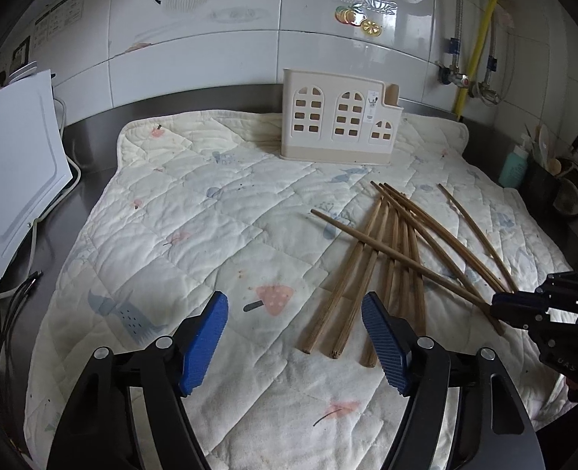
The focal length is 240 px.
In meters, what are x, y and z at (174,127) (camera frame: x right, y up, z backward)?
(-0.202, 0.188, -0.346)

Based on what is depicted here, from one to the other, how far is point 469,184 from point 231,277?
45.6 cm

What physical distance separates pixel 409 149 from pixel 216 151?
0.39 meters

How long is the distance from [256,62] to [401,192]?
0.33 meters

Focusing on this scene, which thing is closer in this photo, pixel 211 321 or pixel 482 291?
pixel 211 321

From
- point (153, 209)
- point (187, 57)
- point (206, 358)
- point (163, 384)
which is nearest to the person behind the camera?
point (163, 384)

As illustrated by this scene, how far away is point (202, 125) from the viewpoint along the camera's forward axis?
35.7 centimetres

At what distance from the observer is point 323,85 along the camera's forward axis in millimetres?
277

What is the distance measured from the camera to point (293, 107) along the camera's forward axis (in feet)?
0.99

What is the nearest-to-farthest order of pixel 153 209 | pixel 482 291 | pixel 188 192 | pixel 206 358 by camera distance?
pixel 206 358 < pixel 482 291 < pixel 153 209 < pixel 188 192

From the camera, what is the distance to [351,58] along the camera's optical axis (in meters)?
0.34

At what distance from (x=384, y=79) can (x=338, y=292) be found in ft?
1.46

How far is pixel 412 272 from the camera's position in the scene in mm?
188

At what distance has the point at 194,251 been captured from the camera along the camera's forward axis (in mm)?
198

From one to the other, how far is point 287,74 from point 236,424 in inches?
14.65

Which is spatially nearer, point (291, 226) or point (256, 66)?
point (291, 226)

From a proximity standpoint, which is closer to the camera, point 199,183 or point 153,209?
point 153,209

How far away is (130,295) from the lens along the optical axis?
0.510 feet

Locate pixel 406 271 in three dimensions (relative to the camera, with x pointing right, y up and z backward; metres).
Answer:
(0.103, -0.033, -0.186)

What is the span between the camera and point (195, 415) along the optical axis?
9.8cm

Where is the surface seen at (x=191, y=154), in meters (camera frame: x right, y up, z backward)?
(-0.168, 0.136, -0.360)

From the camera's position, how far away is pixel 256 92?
354 millimetres

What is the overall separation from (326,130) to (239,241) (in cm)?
22.2
